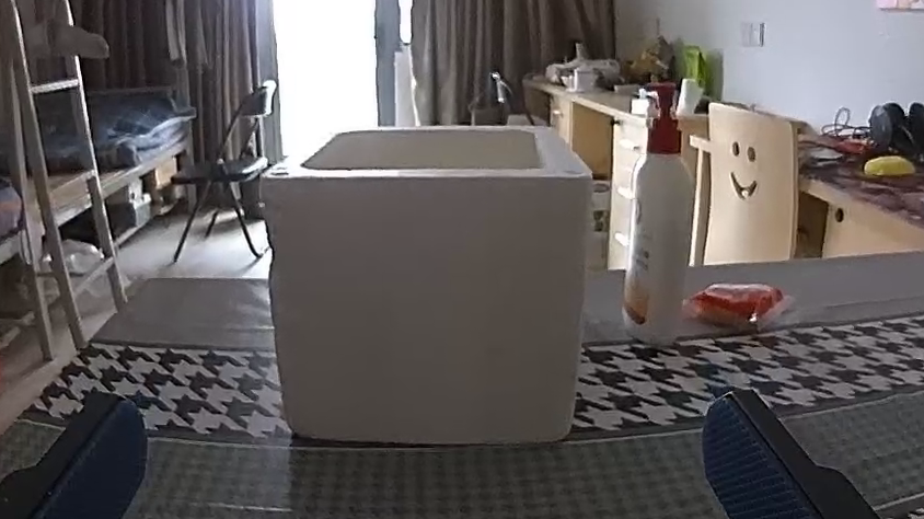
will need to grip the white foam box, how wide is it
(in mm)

about 171 millimeters

